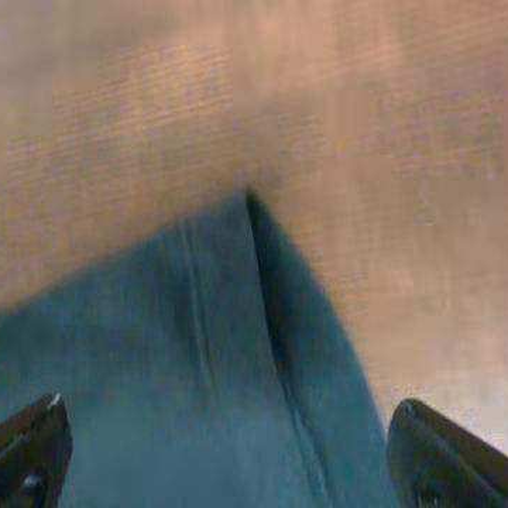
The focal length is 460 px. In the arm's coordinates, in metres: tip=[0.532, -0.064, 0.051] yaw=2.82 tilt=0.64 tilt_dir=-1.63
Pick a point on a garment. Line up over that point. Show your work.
Garment: pixel (186, 347)
Where the gripper would land: (263, 390)
Offset right in the image ≈ -0.027 m
Offset up in the image ≈ 0.013 m
Image right, in the arm's axes = (cos(yaw), sin(yaw)) = (cos(2.82), sin(2.82)) = (-0.949, 0.316)
Image up, in the arm's axes = (-sin(yaw), cos(yaw)) = (-0.316, -0.949)
Move = offset right · image right + offset up · image up = -0.027 · (-0.949, 0.316) + 0.013 · (-0.316, -0.949) = (0.022, -0.021) m
New position = tip + move = (0.532, -0.064) + (0.022, -0.021) = (0.554, -0.085) m
Length of the move = √(0.022² + (-0.021)²) = 0.030 m
Lined up to begin with (within 0.02 m)? 0.030 ≥ 0.02, so no
